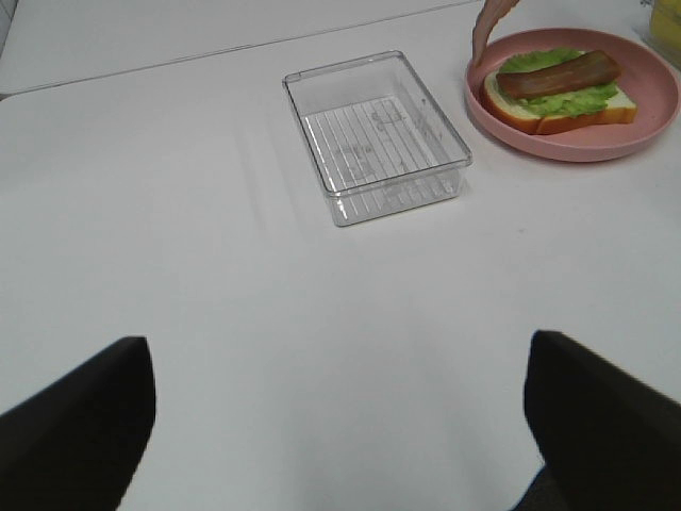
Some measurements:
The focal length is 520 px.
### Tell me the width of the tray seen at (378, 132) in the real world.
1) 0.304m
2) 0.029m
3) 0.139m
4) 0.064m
3)

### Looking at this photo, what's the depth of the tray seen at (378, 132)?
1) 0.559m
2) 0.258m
1)

